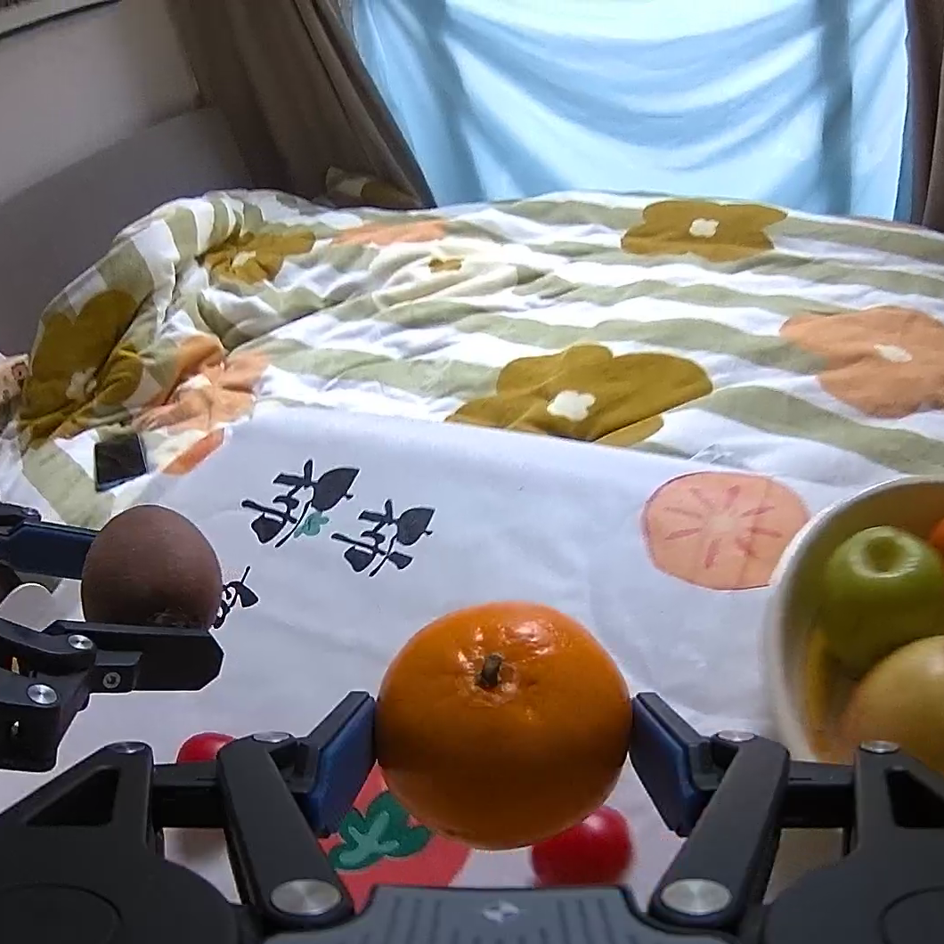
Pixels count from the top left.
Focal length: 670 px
Figure out whether the flowered quilt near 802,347 or the orange near 500,713 is nearer the camera.
=> The orange
Is the orange near 500,713 more than 20 mm wide, edge to edge?
=> Yes
I need the actual distance from the orange near 500,713 to the brown kiwi near 150,568, not the on-screen one. Roughly is fine.
=> 115 mm
